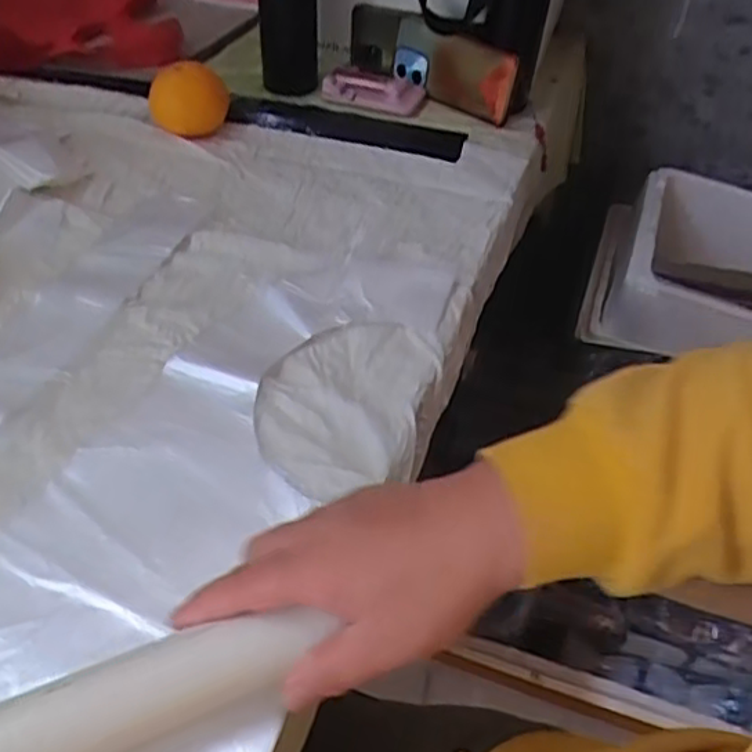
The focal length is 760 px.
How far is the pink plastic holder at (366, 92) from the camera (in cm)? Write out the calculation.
Edges: (322, 80), (422, 102)
Real size ~ 11.2 cm
Apparent size = sqrt((422 - 322)**2 + (102 - 80)**2) = 102 px
Distance from the camera = focal length * real size / apparent size = 760 * 11.2 / 102 = 83.5 cm
